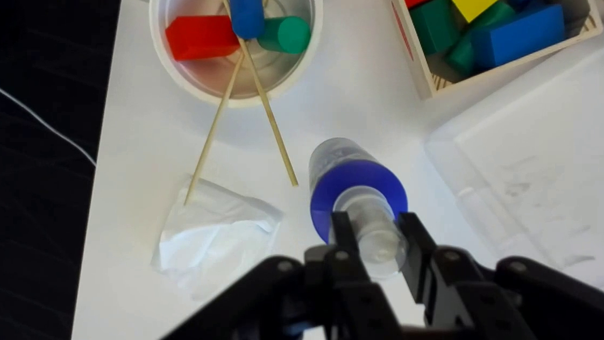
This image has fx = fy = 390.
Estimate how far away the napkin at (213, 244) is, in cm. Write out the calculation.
Real size ≈ 13.2 cm
Edge pixels: (192, 299), (235, 192)
Size in pixels = sqrt((235 - 192)^2 + (299 - 192)^2) = 115 px
Depth = focal length * real size / size in pixels = 390 * 13.2 / 115 = 44.8 cm
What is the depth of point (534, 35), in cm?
31.9
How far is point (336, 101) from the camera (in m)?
0.390
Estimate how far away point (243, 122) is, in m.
0.406
